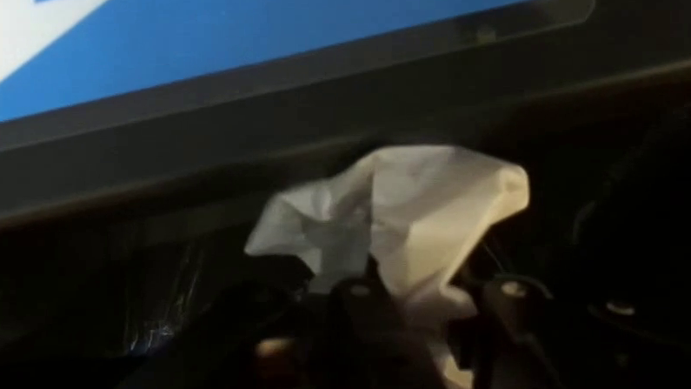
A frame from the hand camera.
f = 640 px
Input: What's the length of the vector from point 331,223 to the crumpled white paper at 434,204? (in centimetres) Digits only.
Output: 2.5
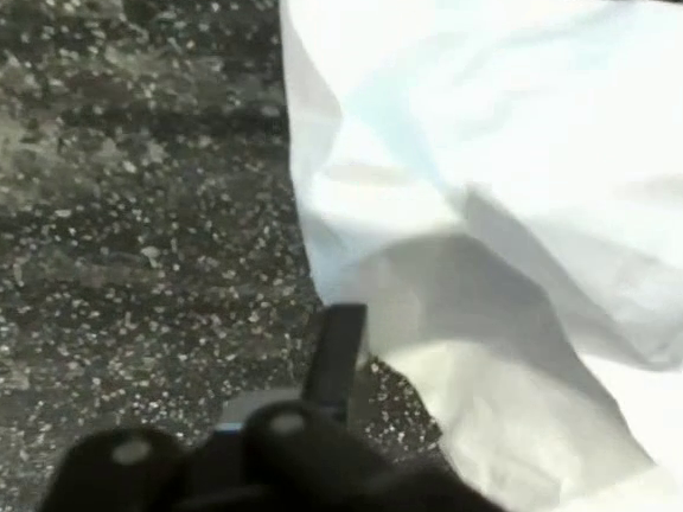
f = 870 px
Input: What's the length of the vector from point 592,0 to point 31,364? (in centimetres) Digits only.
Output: 19.0
